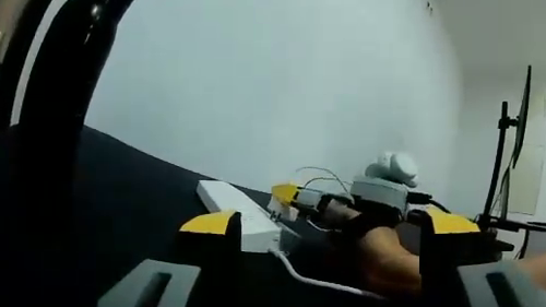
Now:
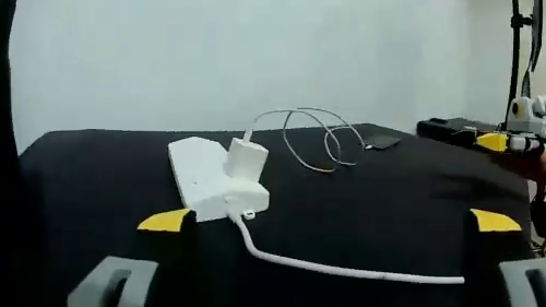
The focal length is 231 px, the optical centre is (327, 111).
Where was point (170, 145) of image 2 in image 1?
[202, 182]
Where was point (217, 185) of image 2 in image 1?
[260, 223]
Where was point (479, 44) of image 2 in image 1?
[467, 142]
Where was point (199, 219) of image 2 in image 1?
[245, 247]
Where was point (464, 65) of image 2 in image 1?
[450, 161]
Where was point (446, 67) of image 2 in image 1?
[432, 162]
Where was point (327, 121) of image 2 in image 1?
hidden
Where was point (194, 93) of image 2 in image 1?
[217, 141]
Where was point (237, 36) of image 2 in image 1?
[265, 102]
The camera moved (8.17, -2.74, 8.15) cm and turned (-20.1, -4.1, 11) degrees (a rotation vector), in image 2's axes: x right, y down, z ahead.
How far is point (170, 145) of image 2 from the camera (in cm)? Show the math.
In image 1: (202, 182)
Lens distortion: too large to triangulate
Depth by eye ≈ 32.6 cm
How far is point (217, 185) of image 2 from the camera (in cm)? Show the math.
In image 1: (260, 223)
Lens distortion: too large to triangulate
Depth by eye ≈ 23.5 cm
